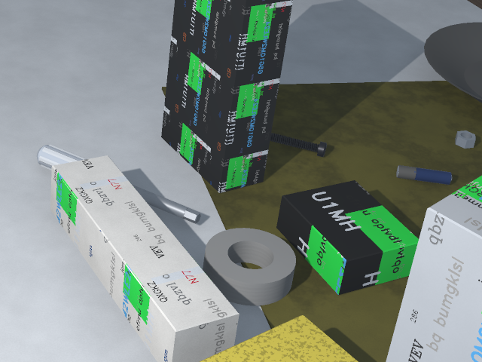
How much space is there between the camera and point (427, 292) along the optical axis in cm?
52.6

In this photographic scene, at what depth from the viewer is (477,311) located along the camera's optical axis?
0.508 m

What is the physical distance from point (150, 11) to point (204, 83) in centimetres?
31.7

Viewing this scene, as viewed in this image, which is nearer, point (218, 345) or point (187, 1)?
point (218, 345)

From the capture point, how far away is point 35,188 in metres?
0.790

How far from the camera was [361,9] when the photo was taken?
116.5 centimetres

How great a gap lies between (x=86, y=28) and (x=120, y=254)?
42.2 cm

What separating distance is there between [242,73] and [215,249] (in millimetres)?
132

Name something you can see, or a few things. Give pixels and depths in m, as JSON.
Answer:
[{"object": "box", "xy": [347, 236], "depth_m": 0.731}]

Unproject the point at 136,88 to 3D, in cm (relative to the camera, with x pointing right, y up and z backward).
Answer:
(-9.4, 8.3, -94.3)

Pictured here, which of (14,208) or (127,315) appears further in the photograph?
(14,208)

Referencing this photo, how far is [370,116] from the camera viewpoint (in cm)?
95.0

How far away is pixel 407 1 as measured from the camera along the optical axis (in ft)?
3.947

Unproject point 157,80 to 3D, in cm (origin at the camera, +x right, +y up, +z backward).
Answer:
(-7.7, 9.2, -96.1)

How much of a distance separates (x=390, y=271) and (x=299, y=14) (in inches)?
18.26

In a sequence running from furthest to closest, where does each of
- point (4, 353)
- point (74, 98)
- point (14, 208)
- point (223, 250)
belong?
point (74, 98) → point (14, 208) → point (223, 250) → point (4, 353)

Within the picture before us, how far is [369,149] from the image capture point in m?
0.899

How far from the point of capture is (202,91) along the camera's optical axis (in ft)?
2.624
